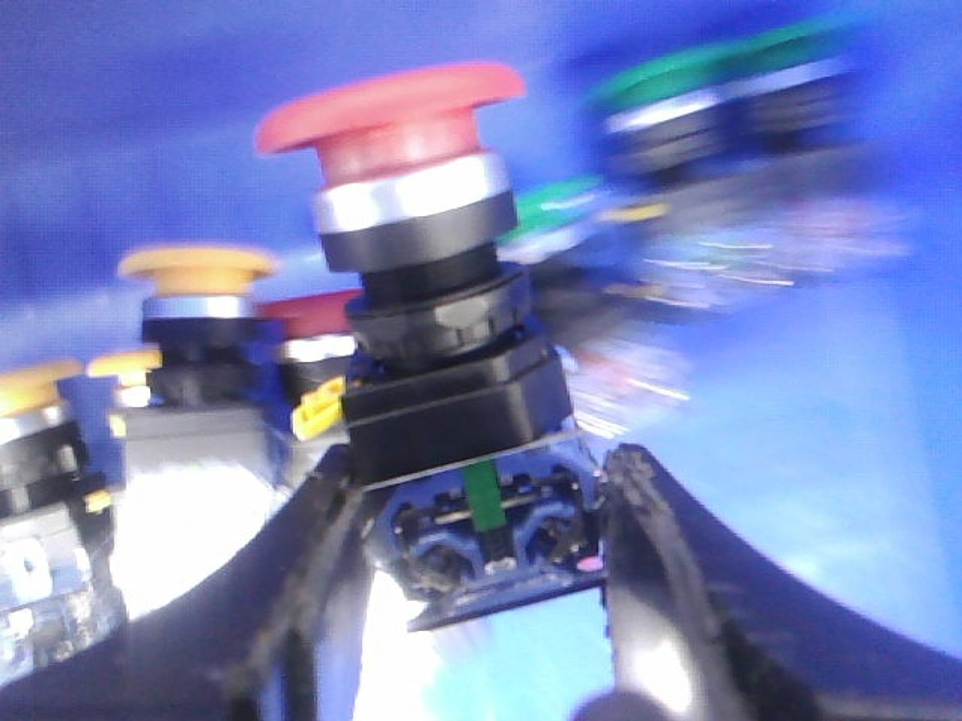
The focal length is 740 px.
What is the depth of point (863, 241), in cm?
23.2
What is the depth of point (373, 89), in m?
0.096
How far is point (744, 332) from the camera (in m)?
0.256
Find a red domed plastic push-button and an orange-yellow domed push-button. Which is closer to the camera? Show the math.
Red domed plastic push-button: pixel (406, 120), depth ~ 9.8 cm
Orange-yellow domed push-button: pixel (27, 389), depth ~ 20.0 cm
Compare the depths: 9.8 < 20.0
Answer: red domed plastic push-button
